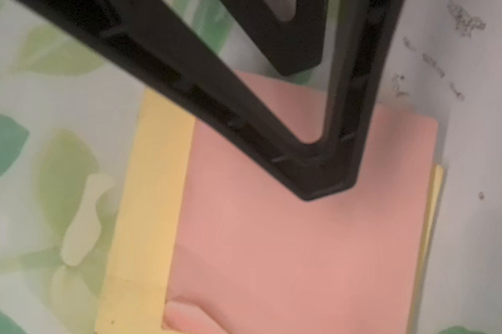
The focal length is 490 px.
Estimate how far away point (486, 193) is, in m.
0.186
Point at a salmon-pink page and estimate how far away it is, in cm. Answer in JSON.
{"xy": [288, 274], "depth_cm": 15.4}
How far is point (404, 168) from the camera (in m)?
0.157
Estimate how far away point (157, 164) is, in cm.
15.4
